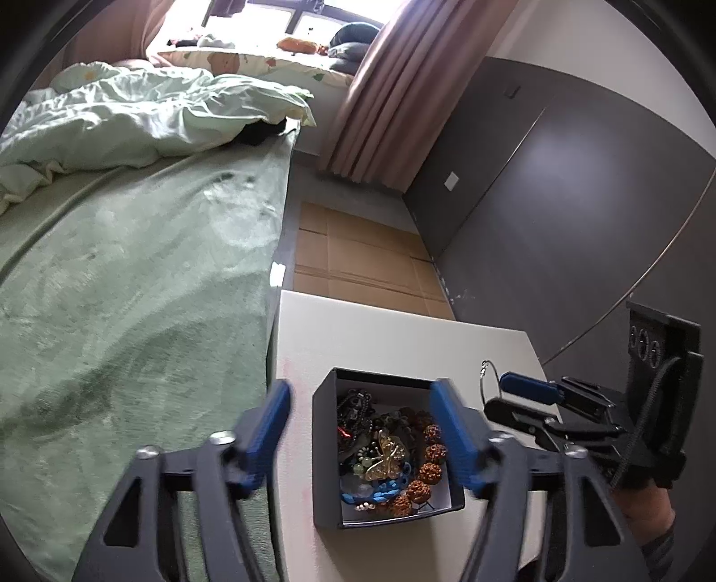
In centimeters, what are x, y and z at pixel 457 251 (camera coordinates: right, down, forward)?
(45.1, -27.9, 121.0)

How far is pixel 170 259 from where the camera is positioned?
0.258 metres

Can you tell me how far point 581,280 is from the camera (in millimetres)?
625

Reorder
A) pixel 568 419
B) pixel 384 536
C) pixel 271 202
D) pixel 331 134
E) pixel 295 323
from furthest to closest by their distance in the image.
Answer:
pixel 331 134, pixel 568 419, pixel 271 202, pixel 295 323, pixel 384 536

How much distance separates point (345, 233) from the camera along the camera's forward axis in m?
1.235

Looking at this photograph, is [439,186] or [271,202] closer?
[271,202]

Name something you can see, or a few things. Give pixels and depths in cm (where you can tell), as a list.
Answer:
- white table [381, 340]: 31.5 cm
- hoop [482, 374]
- dark wall panel [559, 201]: 70.3 cm
- green blanket [134, 291]: 21.3 cm
- black jewelry box [324, 447]: 17.7 cm

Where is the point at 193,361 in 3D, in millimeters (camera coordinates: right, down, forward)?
(-147, 44, 209)

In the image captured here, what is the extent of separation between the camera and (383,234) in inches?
53.57

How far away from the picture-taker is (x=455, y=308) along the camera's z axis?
3.844 ft

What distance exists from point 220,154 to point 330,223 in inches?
32.36

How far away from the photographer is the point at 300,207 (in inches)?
48.90

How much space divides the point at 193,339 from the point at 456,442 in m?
0.232

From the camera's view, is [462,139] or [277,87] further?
[462,139]

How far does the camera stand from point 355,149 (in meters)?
1.367

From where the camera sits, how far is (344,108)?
1.177 m

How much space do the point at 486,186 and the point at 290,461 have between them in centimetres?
125.7

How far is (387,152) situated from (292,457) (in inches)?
65.37
